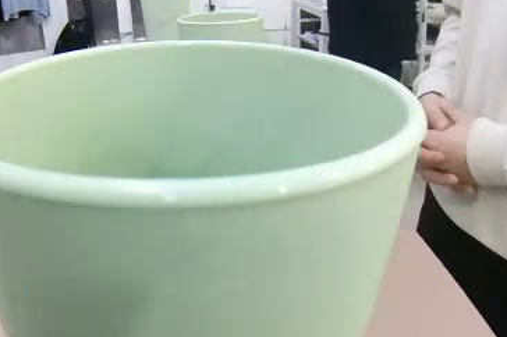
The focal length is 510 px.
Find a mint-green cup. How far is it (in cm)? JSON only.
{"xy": [224, 25], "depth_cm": 44.3}
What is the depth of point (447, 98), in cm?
56.6
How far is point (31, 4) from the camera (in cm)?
375.1
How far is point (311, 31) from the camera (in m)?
3.370
